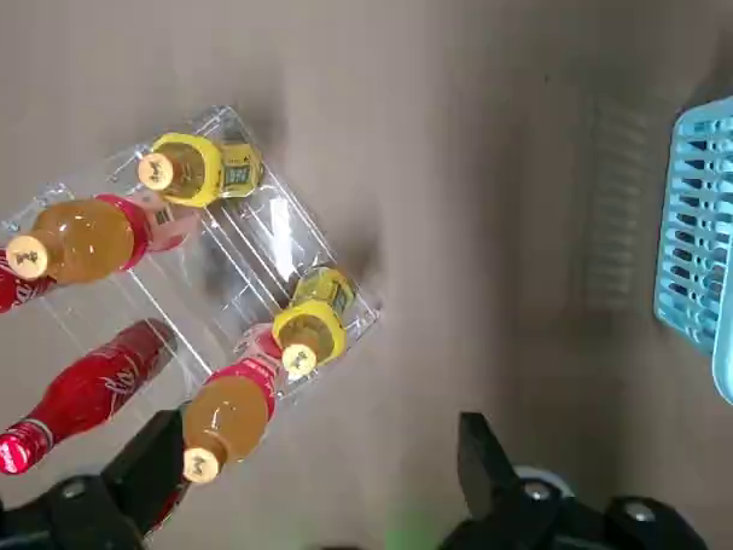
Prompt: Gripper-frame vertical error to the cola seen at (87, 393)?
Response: down: 2.5 inches

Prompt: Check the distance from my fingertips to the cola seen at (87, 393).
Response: 10.2 inches

